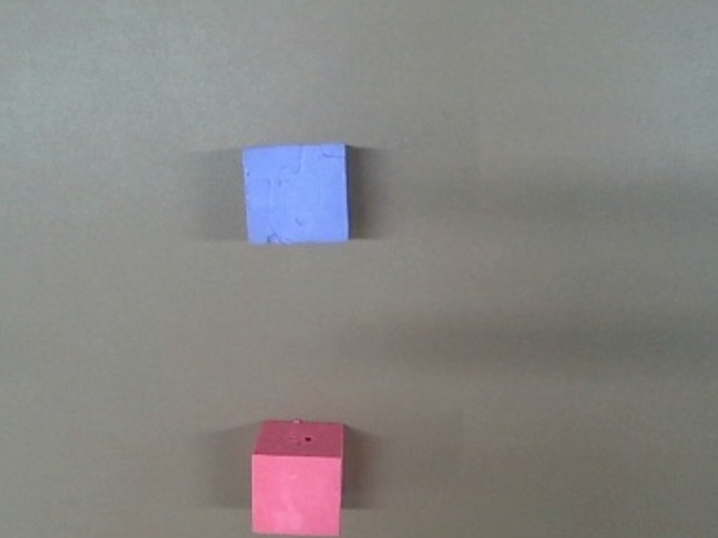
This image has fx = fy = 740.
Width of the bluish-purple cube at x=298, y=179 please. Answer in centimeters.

Close to 6.1 centimeters.

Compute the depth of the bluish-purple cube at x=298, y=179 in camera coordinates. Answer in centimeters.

44.2 centimeters, roughly.

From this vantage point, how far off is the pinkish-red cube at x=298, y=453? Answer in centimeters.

The pinkish-red cube at x=298, y=453 sits about 49.8 centimeters away.

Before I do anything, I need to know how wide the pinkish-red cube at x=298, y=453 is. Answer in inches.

That'd be about 2.4 inches.

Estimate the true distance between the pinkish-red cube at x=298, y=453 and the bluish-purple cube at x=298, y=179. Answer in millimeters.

183 millimeters or so.

